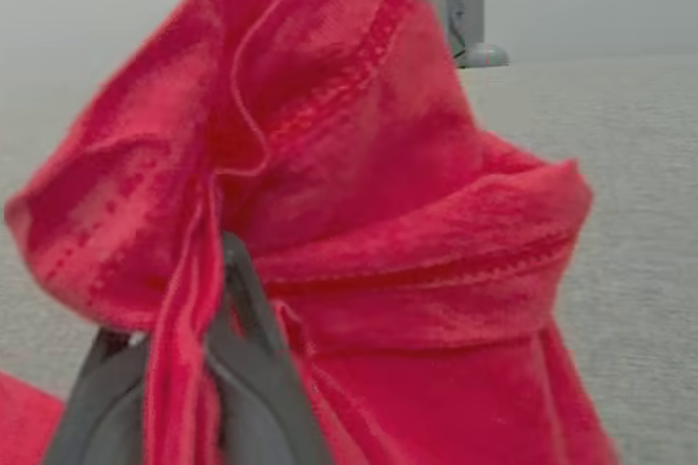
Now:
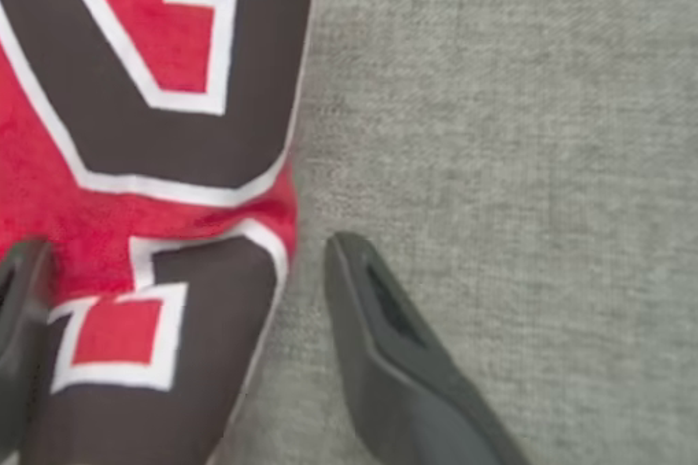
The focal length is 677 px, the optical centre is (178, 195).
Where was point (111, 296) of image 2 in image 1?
out of view
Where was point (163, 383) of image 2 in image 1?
out of view
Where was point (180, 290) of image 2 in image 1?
out of view
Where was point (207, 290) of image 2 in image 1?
out of view
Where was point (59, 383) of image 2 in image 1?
out of view
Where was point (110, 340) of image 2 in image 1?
out of view
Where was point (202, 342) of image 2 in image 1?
out of view
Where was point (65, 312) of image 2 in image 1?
out of view
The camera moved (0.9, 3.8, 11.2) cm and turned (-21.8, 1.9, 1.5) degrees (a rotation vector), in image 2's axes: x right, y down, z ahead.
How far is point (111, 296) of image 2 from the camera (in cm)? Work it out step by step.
In image 1: out of view, so can't triangulate
Depth ≈ 9.5 cm
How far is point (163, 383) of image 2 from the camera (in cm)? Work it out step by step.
In image 1: out of view, so can't triangulate
Depth ≈ 8.2 cm
